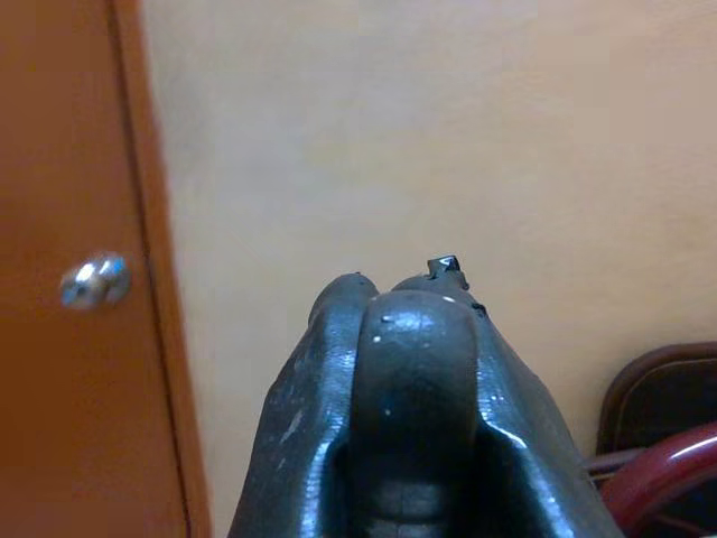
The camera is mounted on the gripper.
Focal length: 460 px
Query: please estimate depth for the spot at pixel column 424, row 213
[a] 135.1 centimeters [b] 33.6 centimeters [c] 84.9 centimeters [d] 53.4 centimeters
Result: d
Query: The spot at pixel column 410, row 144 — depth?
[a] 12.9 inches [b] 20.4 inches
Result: b
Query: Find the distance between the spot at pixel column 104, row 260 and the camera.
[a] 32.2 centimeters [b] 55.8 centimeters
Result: b
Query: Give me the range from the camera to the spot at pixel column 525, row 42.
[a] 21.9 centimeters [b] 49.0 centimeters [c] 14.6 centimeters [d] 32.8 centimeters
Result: b
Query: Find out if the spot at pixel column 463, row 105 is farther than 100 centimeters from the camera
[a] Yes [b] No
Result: b
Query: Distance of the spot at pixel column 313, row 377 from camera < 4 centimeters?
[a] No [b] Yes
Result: a
